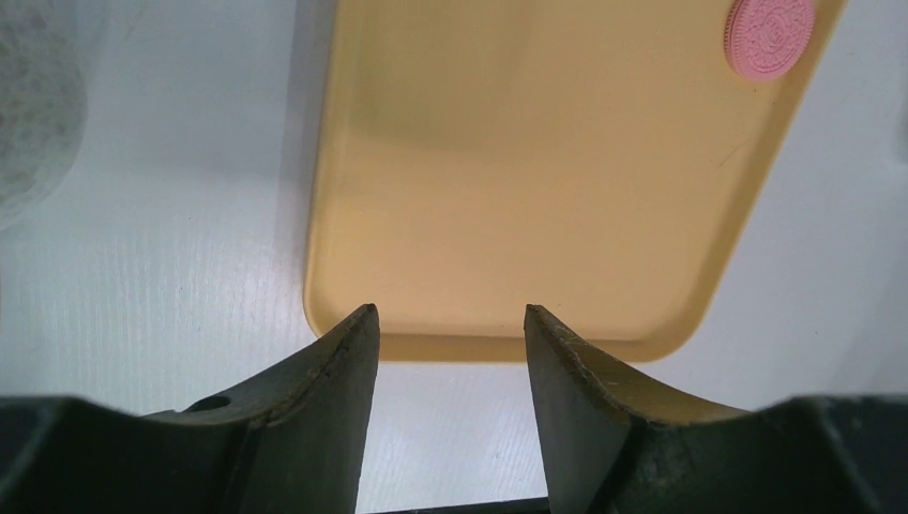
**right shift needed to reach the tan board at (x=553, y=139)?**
yes

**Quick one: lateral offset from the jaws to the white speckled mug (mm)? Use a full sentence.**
The sideways correction needed to align the end effector with the white speckled mug is 95 millimeters left.

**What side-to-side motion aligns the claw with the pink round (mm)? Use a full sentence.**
Seen from the wrist camera, the pink round is offset from the fingertips by 149 millimeters right.

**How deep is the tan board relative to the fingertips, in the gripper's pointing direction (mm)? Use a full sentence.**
For the fingertips to be even with the tan board, the arm must advance 92 millimeters.

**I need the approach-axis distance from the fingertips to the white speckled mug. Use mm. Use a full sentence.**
Along the gripper's pointing direction, the white speckled mug lies ahead of the fingertips by 18 millimeters.

